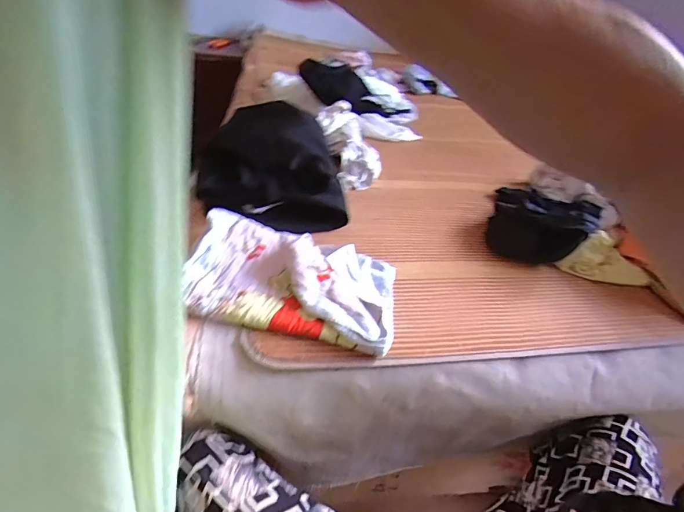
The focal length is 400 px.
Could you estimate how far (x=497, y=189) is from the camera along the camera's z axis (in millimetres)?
915

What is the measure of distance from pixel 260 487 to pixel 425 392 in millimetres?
229

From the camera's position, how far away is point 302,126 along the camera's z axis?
0.770m

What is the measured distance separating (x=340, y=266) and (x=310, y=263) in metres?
0.048

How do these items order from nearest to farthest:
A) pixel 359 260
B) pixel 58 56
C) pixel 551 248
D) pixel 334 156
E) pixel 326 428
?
pixel 58 56
pixel 326 428
pixel 359 260
pixel 551 248
pixel 334 156

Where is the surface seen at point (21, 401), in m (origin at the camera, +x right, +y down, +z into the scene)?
(-0.153, 0.070, 0.190)

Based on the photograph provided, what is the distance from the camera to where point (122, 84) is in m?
0.174

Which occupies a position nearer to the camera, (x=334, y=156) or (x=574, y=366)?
(x=574, y=366)

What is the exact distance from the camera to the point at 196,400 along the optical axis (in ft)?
1.557

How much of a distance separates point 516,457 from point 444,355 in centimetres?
34.0

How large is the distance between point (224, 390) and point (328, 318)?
15.4cm

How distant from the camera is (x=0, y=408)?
18.8 centimetres

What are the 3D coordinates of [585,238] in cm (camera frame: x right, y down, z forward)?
(42.6, -3.1, 69.6)

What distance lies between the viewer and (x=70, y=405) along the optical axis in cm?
20.4

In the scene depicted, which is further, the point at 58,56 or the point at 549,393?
the point at 549,393

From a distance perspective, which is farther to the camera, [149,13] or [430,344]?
[430,344]

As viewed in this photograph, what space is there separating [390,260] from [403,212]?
6.68 inches

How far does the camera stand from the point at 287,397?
1.596 feet

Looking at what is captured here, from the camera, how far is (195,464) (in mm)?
453

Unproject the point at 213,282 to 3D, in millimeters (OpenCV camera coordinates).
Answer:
(-183, 37, 562)

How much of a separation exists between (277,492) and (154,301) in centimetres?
33.1

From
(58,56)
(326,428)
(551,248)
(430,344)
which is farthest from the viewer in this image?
(551,248)

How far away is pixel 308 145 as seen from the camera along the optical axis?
2.471 ft
